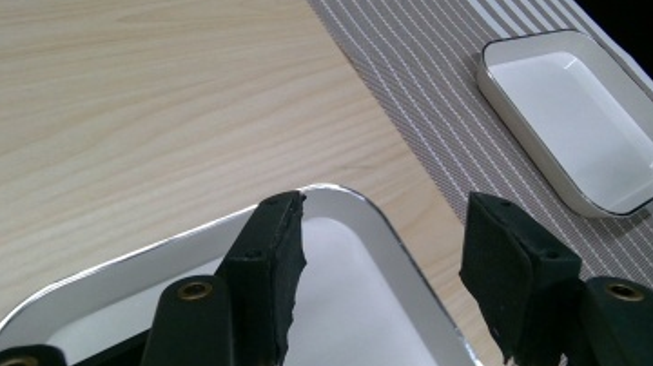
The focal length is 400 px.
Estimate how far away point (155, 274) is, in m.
0.15
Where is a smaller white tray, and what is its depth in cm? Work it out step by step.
Pixel: (612, 154)
Endpoints: (525, 37), (648, 201)
Apparent size = √((648 - 525)² + (201 - 37)²) = 205 px
Real size ≈ 15.5 cm
Depth = focal length × real size / apparent size = 400 × 15.5 / 205 = 30.2 cm
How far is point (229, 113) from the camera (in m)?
0.21
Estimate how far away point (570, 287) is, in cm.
6.7
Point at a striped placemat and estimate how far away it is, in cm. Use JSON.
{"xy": [409, 31], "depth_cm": 29.6}
